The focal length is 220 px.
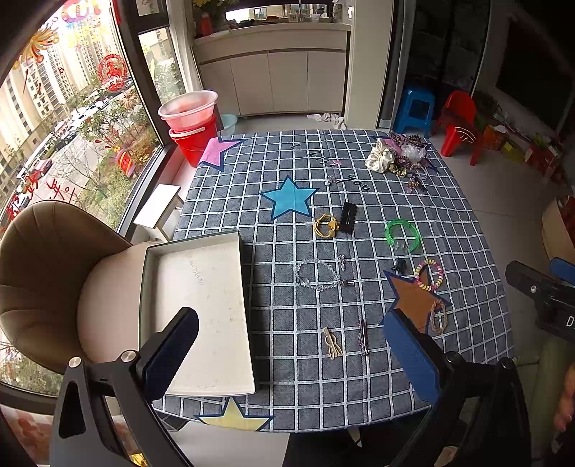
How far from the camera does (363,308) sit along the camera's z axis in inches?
14.17

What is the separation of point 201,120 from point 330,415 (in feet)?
4.831

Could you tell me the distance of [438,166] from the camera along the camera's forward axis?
54.8 cm

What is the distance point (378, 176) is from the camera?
0.519 metres

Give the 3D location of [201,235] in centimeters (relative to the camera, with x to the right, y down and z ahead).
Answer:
(-19.2, -2.3, 45.3)

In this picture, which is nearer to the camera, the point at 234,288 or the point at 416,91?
the point at 234,288

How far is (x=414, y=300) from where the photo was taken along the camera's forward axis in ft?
1.177

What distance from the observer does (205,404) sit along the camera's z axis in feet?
0.925

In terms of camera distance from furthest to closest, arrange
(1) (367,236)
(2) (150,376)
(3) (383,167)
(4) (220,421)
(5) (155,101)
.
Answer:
(5) (155,101)
(3) (383,167)
(1) (367,236)
(4) (220,421)
(2) (150,376)

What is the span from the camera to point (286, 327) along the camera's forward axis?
35.2 cm

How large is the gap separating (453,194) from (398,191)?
19.5 centimetres

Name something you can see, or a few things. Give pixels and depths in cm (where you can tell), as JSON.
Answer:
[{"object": "clear chain bracelet", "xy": [320, 273]}, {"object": "pastel spiral bracelet", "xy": [429, 275]}, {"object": "brown braided bracelet", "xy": [439, 316]}, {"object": "beige chair", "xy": [47, 280]}, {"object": "black clip", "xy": [348, 217], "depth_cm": 45.2}, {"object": "green bangle", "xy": [403, 234]}]

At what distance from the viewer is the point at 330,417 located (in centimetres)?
27.0

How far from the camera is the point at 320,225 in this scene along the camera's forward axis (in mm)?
449

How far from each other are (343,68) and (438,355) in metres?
1.846

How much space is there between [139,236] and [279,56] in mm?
1544

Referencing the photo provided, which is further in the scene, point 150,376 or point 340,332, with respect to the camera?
point 340,332

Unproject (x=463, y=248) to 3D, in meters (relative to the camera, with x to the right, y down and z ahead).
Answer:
(0.407, 0.006, 0.407)
